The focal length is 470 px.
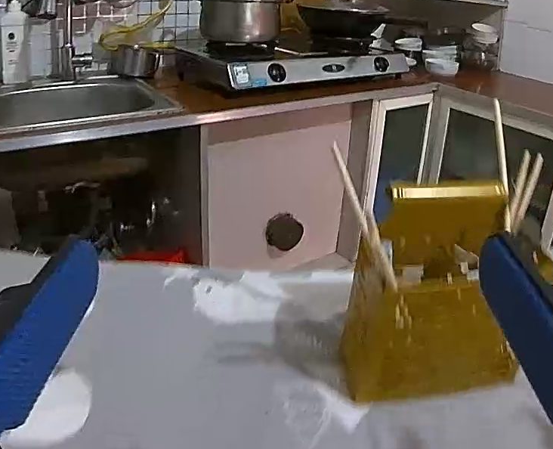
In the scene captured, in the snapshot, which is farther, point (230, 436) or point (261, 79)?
point (261, 79)

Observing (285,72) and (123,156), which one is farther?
(285,72)

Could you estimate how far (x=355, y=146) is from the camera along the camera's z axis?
148.8cm

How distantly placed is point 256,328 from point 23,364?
0.371 m

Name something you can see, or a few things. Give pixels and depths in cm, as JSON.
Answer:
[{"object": "gas stove", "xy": [294, 66], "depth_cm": 123.5}, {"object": "yellow perforated utensil holder", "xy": [426, 312], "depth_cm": 32.1}, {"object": "grey table", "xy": [173, 391], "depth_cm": 36.7}, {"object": "sink", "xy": [75, 104], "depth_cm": 106.3}]

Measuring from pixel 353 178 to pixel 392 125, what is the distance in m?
0.220

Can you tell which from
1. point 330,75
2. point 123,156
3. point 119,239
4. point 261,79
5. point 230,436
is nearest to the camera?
point 230,436

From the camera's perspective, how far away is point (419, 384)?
0.362 m

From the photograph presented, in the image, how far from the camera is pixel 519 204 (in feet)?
1.222

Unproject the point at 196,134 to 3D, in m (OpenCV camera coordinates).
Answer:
(-0.197, -0.217, 1.115)

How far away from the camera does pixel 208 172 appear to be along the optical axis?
1.155 meters

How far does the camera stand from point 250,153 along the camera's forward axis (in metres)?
1.250

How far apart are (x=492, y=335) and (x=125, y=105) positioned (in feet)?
3.314

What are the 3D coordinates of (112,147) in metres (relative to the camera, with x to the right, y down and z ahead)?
(-0.389, -0.170, 1.049)

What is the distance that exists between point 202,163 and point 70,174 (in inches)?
12.68

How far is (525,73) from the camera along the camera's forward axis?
1.770 meters

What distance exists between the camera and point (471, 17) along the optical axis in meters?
1.876

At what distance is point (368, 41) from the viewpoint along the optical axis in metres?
1.514
